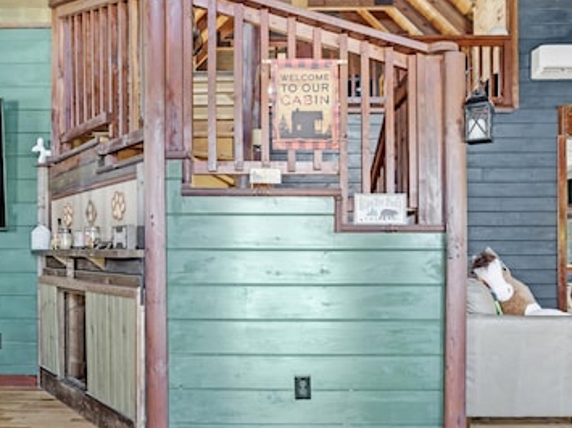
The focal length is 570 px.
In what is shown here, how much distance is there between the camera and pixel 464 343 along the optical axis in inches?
109

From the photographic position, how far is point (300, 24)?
2945mm

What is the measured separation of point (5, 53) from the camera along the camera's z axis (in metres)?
4.31

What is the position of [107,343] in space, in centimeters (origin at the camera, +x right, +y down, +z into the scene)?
(-98, 71, 307)

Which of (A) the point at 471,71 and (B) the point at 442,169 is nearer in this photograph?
(B) the point at 442,169

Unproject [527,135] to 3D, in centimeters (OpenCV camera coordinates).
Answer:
(285, -91, 694)

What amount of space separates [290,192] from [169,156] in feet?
2.02

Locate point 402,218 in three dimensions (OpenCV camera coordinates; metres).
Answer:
(0.57, 0.02, 2.84)

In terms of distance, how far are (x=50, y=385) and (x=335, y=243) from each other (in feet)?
7.90

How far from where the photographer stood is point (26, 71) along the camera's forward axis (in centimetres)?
431

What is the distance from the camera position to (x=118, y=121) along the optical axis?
3.27 metres

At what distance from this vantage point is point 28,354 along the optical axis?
416cm

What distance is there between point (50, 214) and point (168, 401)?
205cm

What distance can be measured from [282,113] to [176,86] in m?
0.53

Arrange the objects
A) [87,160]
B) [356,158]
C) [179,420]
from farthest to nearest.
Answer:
1. [356,158]
2. [87,160]
3. [179,420]

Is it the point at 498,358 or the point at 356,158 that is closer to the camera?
the point at 498,358

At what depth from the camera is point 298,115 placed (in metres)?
2.87

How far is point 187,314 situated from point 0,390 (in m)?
2.16

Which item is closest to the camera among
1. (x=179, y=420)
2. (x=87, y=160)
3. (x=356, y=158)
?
(x=179, y=420)

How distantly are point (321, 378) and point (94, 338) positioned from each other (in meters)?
1.36

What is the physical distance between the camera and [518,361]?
3.17 metres

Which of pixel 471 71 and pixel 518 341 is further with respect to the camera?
pixel 471 71

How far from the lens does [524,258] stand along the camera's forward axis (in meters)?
6.78
